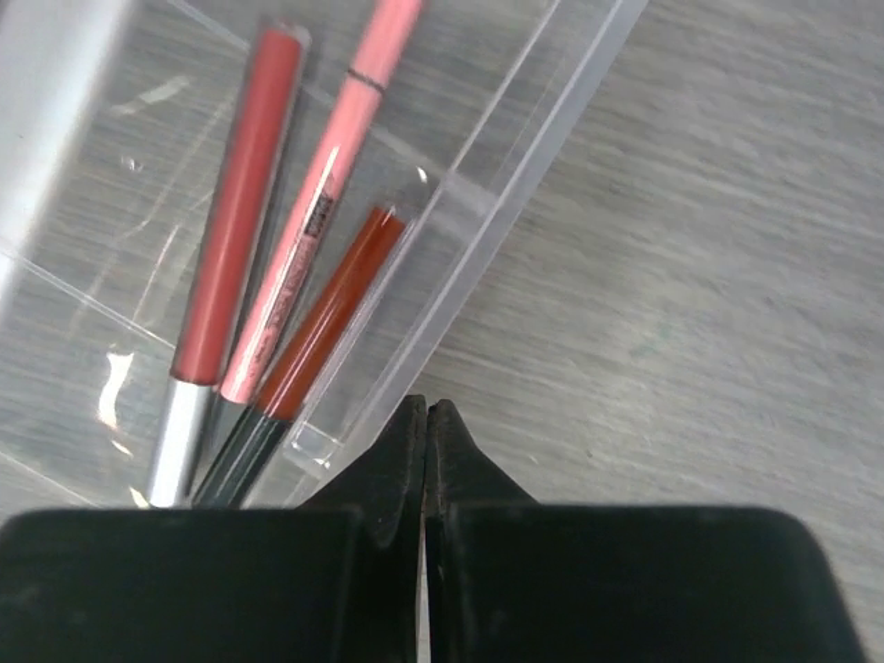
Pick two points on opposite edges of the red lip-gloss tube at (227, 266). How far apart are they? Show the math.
Actual size: about 1.3 cm
Edges: (199, 259), (246, 272)
Apparent size = sqrt((246 - 199)^2 + (272 - 259)^2) = 49 px
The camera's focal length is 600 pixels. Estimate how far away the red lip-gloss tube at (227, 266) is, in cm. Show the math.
Depth = focal length * actual size / apparent size = 600 * 1.3 / 49 = 15.9 cm
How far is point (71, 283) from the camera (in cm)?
17.5
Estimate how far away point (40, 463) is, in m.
0.190
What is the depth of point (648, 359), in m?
0.173
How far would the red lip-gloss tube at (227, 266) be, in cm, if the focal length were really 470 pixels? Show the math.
Depth = focal length * actual size / apparent size = 470 * 1.3 / 49 = 12.5 cm
